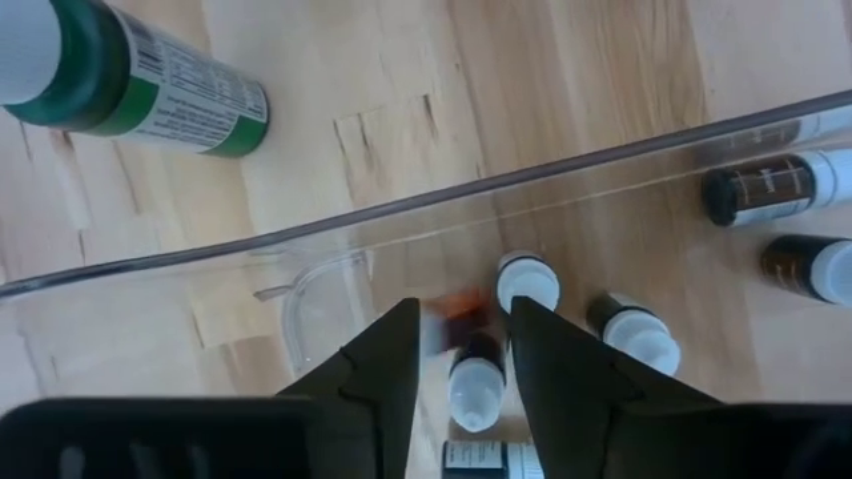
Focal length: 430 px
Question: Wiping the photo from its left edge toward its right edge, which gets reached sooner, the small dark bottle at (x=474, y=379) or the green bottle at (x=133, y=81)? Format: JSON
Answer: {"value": "the green bottle"}

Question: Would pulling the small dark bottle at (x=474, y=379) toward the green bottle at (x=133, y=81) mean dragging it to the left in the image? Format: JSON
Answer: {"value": "yes"}

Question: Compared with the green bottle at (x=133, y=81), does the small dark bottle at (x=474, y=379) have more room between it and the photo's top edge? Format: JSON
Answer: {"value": "yes"}

